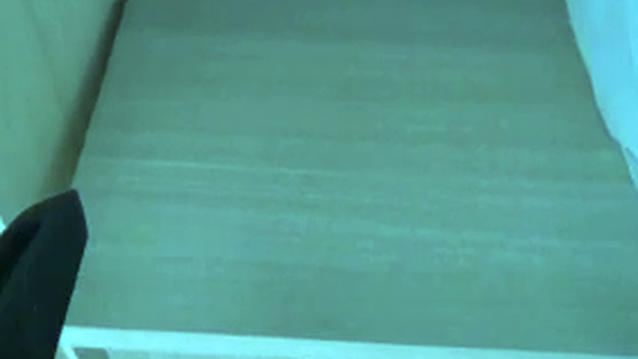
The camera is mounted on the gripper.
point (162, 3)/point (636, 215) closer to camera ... point (636, 215)
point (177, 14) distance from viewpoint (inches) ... 24.2
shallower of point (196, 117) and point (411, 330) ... point (411, 330)
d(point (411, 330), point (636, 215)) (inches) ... 7.2
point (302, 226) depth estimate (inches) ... 19.4
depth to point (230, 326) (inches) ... 17.5
